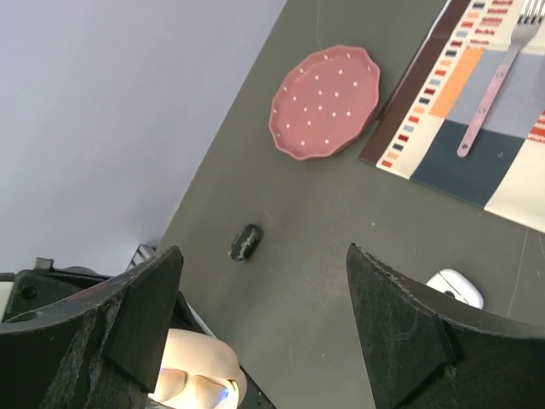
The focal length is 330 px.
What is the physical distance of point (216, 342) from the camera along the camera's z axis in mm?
162

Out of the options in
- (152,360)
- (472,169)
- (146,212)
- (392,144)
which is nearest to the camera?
(152,360)

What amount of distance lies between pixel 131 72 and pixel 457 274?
60.4 centimetres

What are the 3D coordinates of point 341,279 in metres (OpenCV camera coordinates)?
(0.094, 0.097, 0.450)

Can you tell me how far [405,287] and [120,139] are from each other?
0.65 m

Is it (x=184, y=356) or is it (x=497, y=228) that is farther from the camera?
(x=497, y=228)

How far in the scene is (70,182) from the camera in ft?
2.00

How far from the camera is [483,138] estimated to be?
1.273 feet

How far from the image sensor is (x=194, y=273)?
629 millimetres

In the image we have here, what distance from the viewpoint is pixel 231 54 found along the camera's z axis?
27.81 inches

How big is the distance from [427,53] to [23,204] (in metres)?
0.69

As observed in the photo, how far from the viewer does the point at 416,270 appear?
1.297 feet

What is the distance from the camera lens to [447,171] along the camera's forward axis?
0.40 metres

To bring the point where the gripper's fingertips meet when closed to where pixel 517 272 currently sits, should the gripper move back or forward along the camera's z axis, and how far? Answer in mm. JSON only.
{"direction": "forward", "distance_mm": 188}

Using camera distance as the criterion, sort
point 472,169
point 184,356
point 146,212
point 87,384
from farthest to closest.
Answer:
point 146,212 → point 472,169 → point 184,356 → point 87,384

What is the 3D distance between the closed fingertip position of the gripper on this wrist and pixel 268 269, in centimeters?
38.6

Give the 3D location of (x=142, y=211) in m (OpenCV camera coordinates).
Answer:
(-0.283, 0.010, 0.728)

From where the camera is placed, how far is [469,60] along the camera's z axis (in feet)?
1.39

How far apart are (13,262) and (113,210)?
193 millimetres

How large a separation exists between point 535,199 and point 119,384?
406 millimetres

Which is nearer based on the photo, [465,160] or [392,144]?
[465,160]

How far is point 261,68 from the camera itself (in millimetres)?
676

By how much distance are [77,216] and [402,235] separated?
0.59m

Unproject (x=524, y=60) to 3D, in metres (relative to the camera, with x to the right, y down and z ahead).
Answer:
(0.293, -0.170, 0.383)

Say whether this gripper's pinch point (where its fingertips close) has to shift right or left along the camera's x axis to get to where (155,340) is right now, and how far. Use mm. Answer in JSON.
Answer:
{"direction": "left", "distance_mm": 37}

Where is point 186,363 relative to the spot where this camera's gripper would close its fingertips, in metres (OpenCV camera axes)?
(-0.036, 0.053, 0.005)

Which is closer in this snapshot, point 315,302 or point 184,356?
point 184,356
